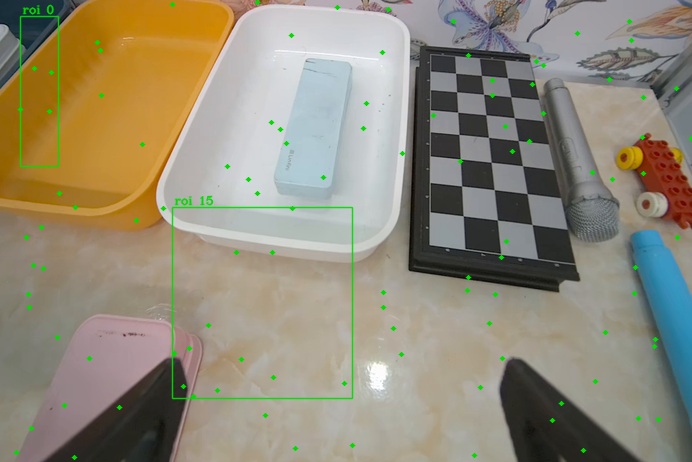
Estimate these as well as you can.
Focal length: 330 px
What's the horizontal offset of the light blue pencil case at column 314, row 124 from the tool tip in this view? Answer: 4.0 centimetres to the left, approximately.
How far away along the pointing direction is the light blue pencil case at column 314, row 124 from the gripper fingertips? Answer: 32.5 centimetres in the pointing direction.
